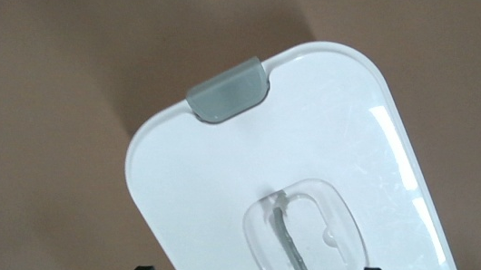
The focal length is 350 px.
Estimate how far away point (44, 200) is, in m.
0.45
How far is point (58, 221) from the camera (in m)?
0.46
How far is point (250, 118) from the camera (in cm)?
28.5
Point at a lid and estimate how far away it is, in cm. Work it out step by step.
Position in the image: (207, 187)
Opposite edges: (174, 265), (420, 167)
Size in pixels = √((420 - 174)² + (265 - 167)²) = 265 px
Physical size ≈ 23.8 cm
Distance from the camera = focal length · physical size / size in pixels = 350 · 23.8 / 265 = 31.4 cm
